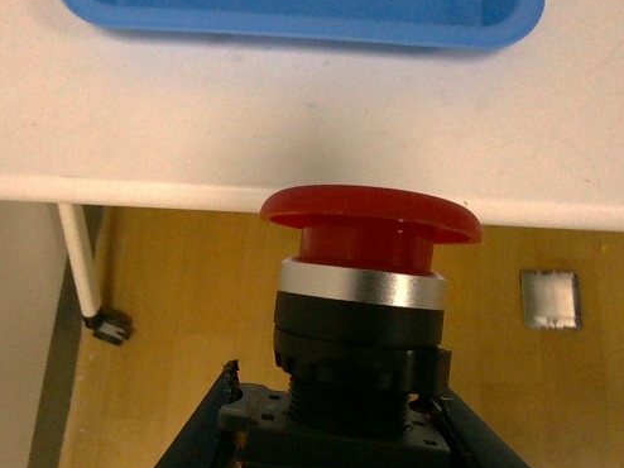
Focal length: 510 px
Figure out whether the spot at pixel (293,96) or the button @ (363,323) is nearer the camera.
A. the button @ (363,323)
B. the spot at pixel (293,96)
A
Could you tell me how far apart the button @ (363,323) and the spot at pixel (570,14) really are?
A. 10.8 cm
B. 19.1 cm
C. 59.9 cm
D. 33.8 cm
D
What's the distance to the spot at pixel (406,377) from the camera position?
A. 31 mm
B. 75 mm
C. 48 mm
B
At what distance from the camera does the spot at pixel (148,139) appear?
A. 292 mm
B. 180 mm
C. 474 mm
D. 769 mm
A
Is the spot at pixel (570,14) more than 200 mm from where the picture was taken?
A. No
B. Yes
B
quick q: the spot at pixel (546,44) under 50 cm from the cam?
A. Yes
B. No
A
